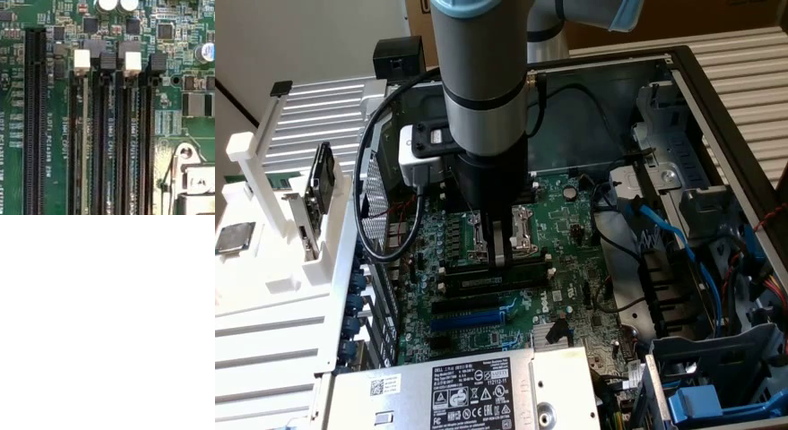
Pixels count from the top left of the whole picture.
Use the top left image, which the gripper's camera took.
The point at (92, 138) appears at a camera distance of one hundred ninety-three millimetres.
The point at (71, 59) appears at a camera distance of one hundred ninety-two millimetres.
The point at (186, 154) appears at a camera distance of two hundred four millimetres.
